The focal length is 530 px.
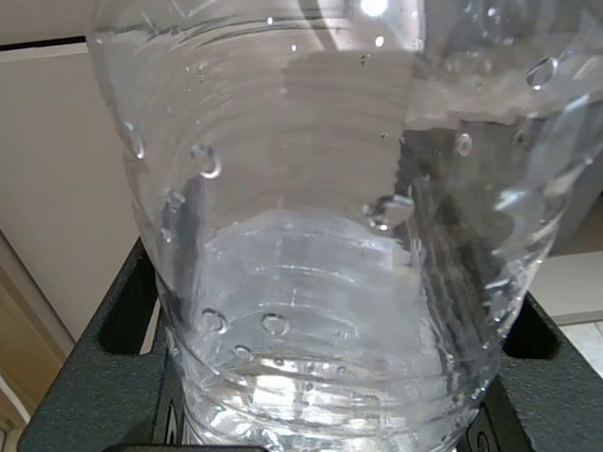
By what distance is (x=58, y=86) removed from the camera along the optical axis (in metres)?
0.414

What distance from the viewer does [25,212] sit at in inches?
20.26

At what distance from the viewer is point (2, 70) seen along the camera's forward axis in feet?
1.302

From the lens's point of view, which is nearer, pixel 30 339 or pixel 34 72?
pixel 34 72

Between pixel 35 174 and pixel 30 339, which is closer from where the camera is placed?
pixel 35 174

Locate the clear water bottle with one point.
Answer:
[358,190]

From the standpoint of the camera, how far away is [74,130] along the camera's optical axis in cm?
44.9

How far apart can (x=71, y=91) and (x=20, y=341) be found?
0.333 m

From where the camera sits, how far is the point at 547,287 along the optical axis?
872mm

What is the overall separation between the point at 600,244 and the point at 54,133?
86.8cm

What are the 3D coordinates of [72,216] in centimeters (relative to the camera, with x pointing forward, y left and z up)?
(52.7, 23.5, 1.0)

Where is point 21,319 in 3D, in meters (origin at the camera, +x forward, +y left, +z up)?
(0.578, 0.318, -0.106)

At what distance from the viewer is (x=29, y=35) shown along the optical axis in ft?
1.302

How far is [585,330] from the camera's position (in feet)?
2.841

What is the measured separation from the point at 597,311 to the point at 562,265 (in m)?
0.088

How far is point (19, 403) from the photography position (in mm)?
635

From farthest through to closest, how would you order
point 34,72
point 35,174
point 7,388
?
1. point 7,388
2. point 35,174
3. point 34,72

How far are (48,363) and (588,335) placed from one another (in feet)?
2.605
